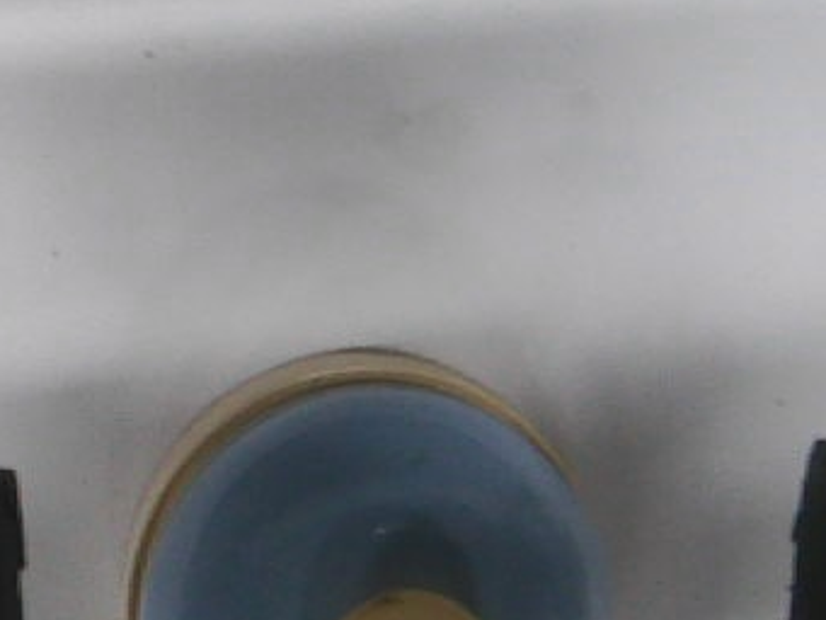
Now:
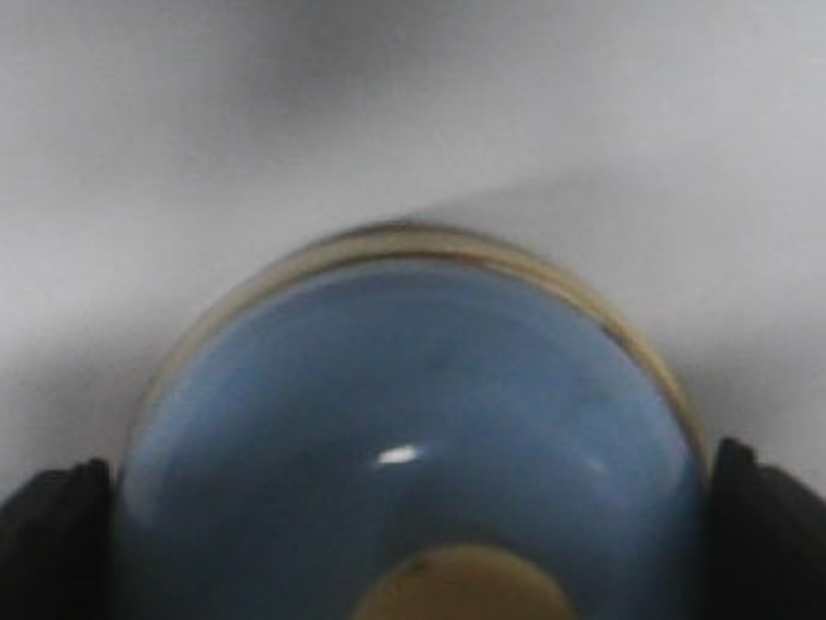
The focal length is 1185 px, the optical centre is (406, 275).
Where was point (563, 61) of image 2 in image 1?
[535, 247]
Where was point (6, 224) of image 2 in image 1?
[84, 314]
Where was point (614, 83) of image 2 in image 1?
[572, 269]
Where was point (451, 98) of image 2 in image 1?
[445, 263]
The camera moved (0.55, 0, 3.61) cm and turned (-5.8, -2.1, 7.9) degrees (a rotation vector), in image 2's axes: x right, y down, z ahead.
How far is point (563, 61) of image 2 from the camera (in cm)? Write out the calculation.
In image 1: (535, 247)
Lens distortion: small
With the camera's turn undone = (535, 247) rotated by (5.8, 2.1, -7.9) degrees = (567, 105)
Parallax in y = 105 - 61 = 44 px
Pixels from centre = 105 - 275 = -170 px
Depth = (focal length * move down - pixels from centre * move ahead) / parallax = (1185 * 0 - (-170) * 3.61) / 44 = (0 - (-613.7)) / 44 = 613.7 / 44 = 13.9 cm
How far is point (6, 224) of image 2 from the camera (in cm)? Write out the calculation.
In image 1: (84, 314)
Lens distortion: small
With the camera's turn undone = (84, 314) rotated by (5.8, 2.1, -7.9) degrees = (130, 235)
Parallax in x = 130 - 6 = 124 px
Pixels from centre = 130 - 406 = -276 px
Depth = (focal length * move right - pixels from centre * move ahead) / parallax = (1185 * 0.55 - (-276) * 3.61) / 124 = (651.75 - (-996.36)) / 124 = 1648.11 / 124 = 13.3 cm
